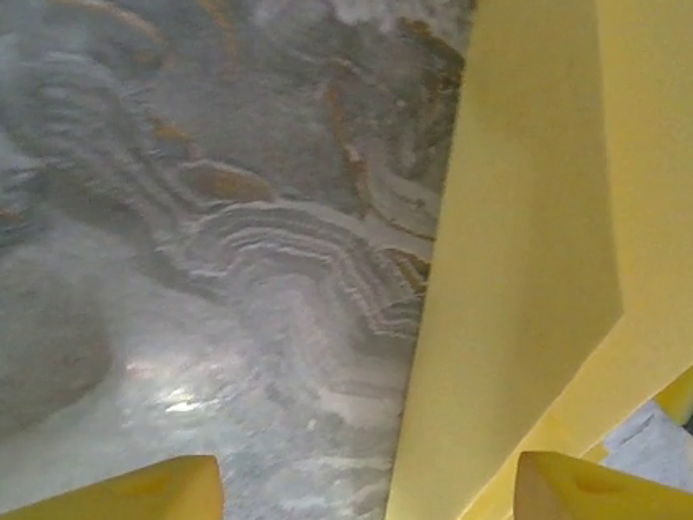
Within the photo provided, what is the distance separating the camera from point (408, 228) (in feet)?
0.421

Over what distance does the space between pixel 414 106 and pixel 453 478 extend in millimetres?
76

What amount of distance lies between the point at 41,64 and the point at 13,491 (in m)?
0.063

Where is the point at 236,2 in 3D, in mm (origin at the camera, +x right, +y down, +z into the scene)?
(-16, -36, 90)

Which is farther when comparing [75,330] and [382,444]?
[382,444]

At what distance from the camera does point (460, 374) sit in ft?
0.422

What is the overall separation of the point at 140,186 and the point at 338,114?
3.5 cm

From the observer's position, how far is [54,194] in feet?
0.277

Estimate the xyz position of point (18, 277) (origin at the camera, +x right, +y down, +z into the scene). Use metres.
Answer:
(-0.044, 0.002, 0.086)

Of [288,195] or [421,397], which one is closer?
[288,195]

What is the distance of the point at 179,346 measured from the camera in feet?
0.346

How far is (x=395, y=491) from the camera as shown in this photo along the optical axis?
15.7cm

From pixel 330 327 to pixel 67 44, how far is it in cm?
6.9

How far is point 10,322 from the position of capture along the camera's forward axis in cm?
8.7

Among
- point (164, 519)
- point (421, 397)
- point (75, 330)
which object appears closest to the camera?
point (164, 519)

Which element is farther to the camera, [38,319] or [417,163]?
[417,163]

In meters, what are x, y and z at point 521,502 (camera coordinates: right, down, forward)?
(0.025, 0.034, 0.089)

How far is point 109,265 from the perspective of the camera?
0.305ft

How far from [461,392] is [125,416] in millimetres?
64

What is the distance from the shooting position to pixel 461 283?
127 millimetres

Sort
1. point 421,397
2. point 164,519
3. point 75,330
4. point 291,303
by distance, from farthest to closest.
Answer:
point 421,397, point 291,303, point 75,330, point 164,519

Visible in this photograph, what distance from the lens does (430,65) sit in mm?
116

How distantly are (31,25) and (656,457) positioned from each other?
295 mm
